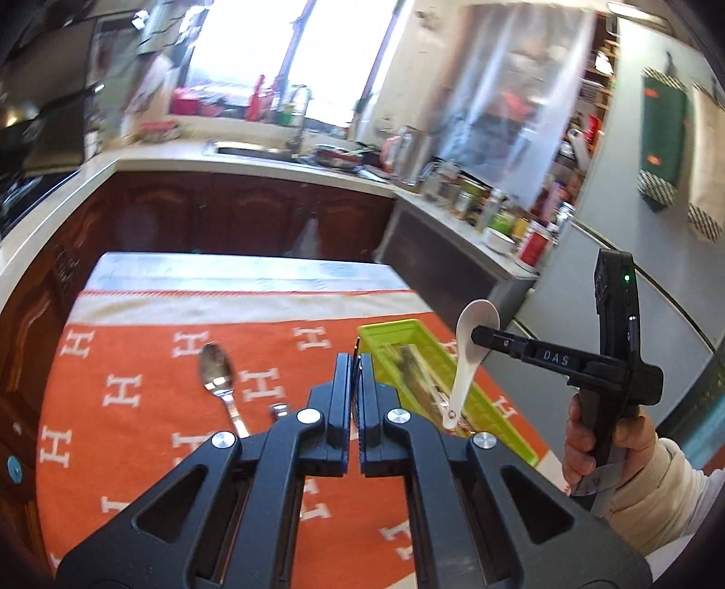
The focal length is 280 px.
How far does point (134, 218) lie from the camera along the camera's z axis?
69.8cm

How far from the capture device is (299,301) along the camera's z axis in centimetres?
46.7

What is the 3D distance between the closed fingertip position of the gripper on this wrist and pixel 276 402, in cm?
21.1

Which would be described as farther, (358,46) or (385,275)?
(358,46)

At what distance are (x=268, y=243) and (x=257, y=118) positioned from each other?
753 millimetres

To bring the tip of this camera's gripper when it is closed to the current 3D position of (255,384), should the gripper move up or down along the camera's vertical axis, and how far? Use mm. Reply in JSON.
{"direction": "down", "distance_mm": 84}

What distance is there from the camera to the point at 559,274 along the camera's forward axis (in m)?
0.605

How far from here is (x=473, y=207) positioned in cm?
107.3

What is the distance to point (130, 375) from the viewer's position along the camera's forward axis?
9.20 inches

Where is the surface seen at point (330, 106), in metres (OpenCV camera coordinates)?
(-0.151, -1.064, 1.413)

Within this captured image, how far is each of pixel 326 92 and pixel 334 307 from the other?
1464 mm

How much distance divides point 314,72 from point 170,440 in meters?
1.721

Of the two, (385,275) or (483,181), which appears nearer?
(385,275)

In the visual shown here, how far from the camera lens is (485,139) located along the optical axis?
43.33 inches

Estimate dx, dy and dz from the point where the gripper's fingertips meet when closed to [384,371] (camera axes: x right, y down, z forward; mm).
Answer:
(37, 75, 209)

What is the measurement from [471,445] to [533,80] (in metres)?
1.484

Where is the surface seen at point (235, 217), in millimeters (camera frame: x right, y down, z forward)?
(-421, -237, 899)

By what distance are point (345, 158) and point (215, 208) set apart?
623mm

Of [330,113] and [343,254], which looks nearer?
[343,254]

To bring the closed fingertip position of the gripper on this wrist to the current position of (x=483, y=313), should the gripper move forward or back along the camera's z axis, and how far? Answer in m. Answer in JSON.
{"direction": "forward", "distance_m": 0.080}

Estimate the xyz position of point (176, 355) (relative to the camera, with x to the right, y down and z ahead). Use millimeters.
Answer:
(-223, 88, 288)

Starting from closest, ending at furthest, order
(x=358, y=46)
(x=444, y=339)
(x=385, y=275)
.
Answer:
(x=444, y=339) → (x=385, y=275) → (x=358, y=46)

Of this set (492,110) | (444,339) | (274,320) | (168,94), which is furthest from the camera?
(492,110)

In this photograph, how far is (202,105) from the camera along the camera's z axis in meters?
1.012

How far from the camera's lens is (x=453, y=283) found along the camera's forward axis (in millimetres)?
911

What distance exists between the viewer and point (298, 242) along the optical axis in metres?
1.071

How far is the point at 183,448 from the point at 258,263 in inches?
15.38
